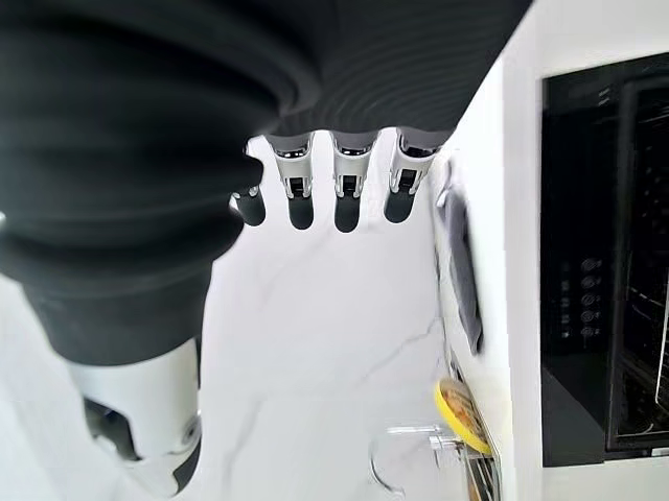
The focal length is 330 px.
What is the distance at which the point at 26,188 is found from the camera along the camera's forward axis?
4.5 centimetres

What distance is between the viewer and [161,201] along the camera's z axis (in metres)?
0.050

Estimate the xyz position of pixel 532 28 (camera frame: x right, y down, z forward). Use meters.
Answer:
(0.186, -0.208, 0.282)

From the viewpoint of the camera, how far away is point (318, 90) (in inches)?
2.72

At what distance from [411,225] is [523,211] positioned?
1.785 ft

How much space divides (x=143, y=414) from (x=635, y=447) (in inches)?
26.52

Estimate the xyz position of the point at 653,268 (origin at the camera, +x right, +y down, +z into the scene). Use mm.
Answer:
(390, 1, 376)

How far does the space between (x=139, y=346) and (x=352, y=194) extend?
145 mm

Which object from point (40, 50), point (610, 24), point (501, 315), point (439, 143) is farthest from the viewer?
point (501, 315)

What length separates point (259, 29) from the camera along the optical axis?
4.8 centimetres

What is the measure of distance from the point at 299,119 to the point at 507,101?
1.015 feet

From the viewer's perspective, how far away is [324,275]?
94.9cm

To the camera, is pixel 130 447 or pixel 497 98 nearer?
pixel 130 447

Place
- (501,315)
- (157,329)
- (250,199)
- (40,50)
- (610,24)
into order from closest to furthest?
1. (40,50)
2. (157,329)
3. (250,199)
4. (610,24)
5. (501,315)

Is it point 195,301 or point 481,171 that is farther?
point 481,171

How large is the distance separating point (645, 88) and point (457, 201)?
22.4 cm

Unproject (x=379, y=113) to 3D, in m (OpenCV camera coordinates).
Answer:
(0.015, -0.037, 0.078)

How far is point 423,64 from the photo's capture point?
0.063 metres

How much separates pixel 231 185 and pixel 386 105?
0.136 ft

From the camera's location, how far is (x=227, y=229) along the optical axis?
63 mm

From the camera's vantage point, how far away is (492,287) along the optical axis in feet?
1.464

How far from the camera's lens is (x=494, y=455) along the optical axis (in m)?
0.580
